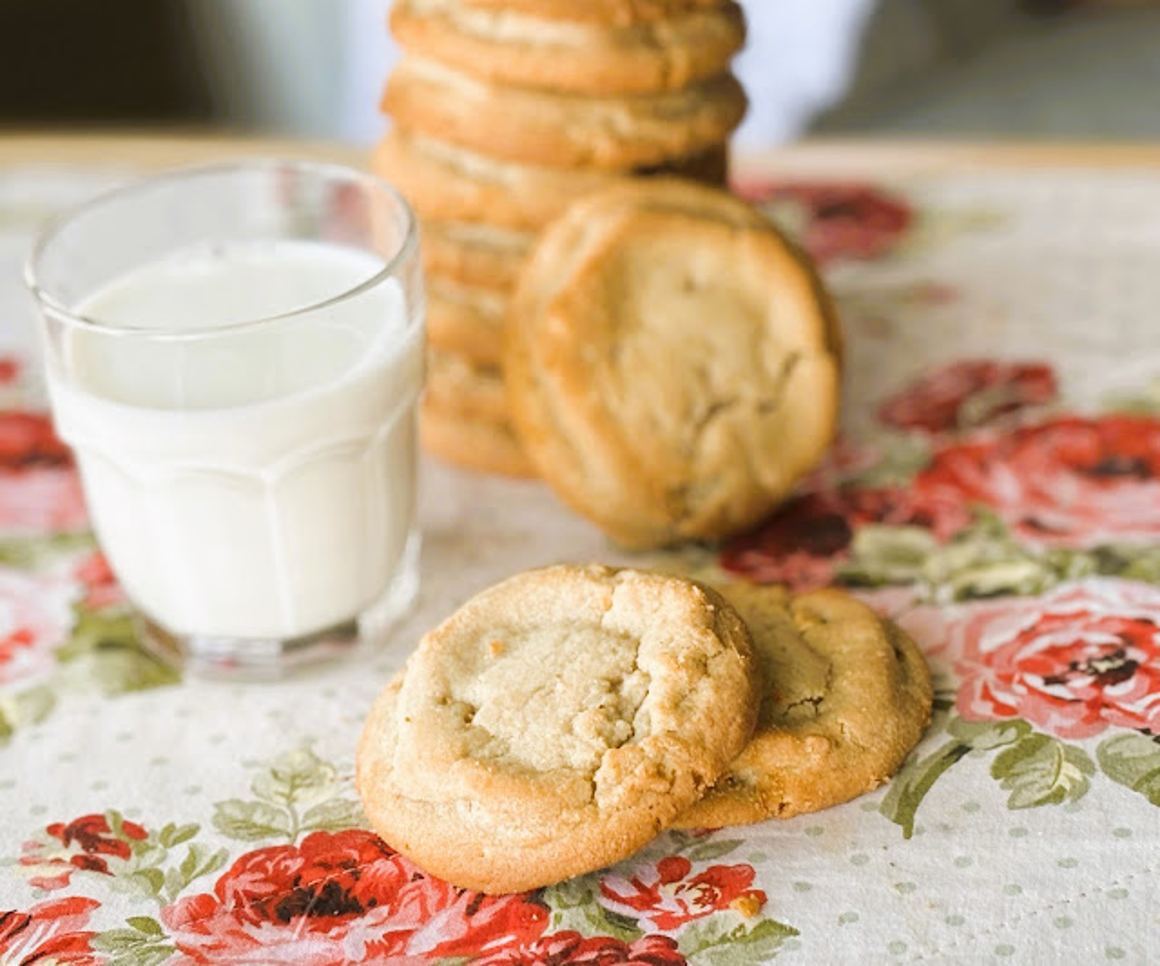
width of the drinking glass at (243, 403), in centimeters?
The estimated width of the drinking glass at (243, 403) is 7.5 cm.
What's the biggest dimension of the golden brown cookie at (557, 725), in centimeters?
At full length, the golden brown cookie at (557, 725) measures close to 7.4 cm.
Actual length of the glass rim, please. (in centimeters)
Taking its longest dimension, the glass rim measures about 8.0 cm.
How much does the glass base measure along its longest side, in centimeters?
The maximum extent of the glass base is roughly 5.3 cm.
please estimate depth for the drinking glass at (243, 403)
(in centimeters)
Relative to the camera, the drinking glass at (243, 403) sits at a depth of 44.6 cm.
